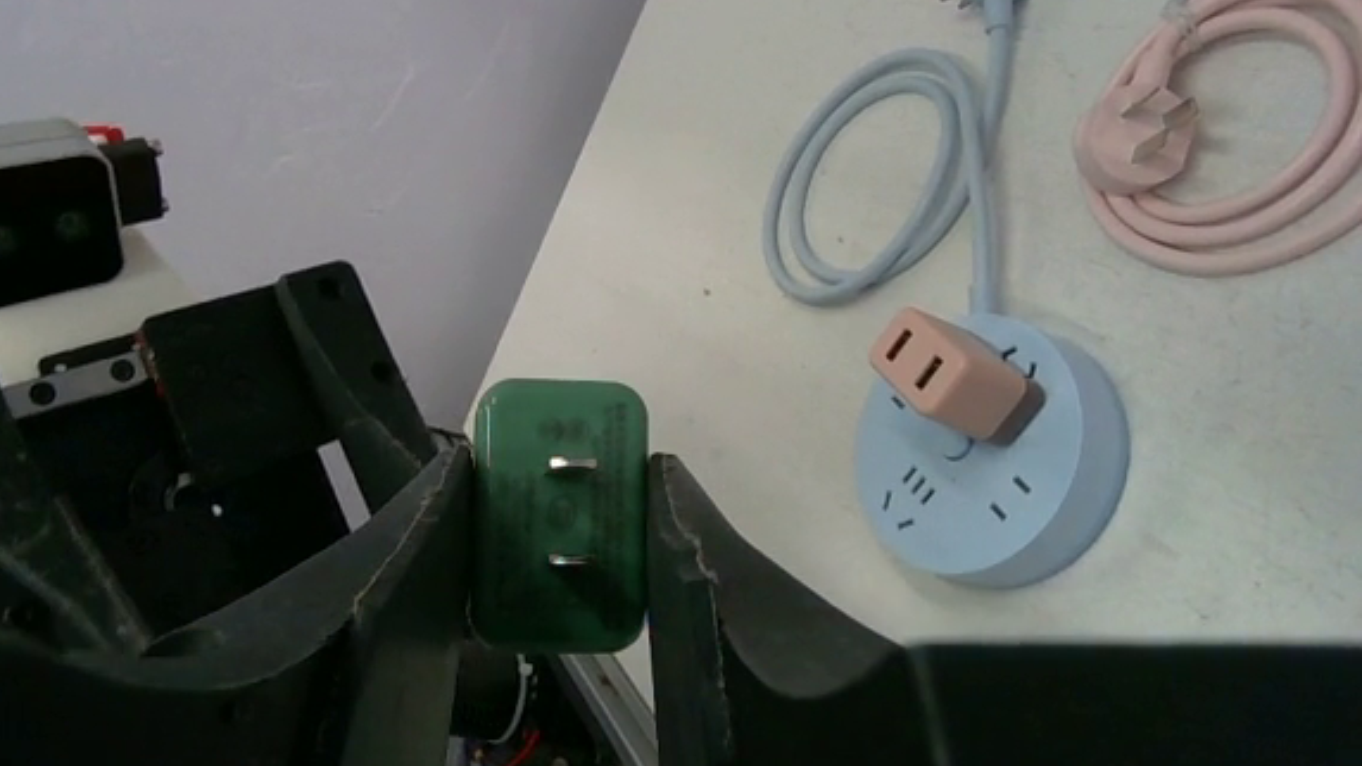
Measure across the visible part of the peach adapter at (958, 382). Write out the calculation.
Actual size ≈ 5.4 cm
Endpoints: (887, 329), (1015, 425)
Size in the image = √((1015 − 887)² + (425 − 329)²) = 160 px
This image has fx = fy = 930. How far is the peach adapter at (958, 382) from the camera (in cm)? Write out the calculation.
Depth = focal length × actual size ÷ size in the image = 930 × 5.4 ÷ 160 = 31.4 cm
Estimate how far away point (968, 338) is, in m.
0.324
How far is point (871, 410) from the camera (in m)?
0.389
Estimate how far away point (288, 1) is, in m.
0.687
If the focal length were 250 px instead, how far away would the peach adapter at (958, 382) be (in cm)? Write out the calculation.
Depth = focal length × actual size ÷ size in the image = 250 × 5.4 ÷ 160 = 8.4 cm
